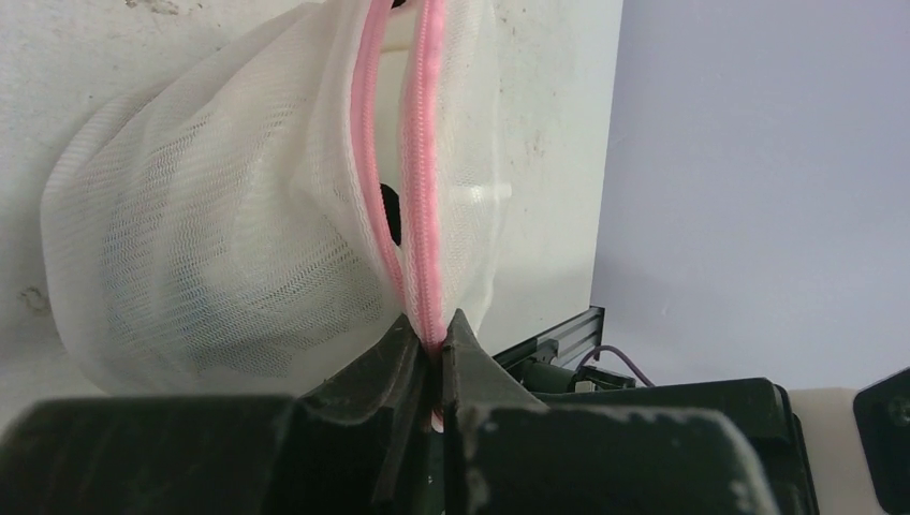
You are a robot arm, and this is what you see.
**Is the bag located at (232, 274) leftward or rightward of the gripper?
A: right B: left**
B

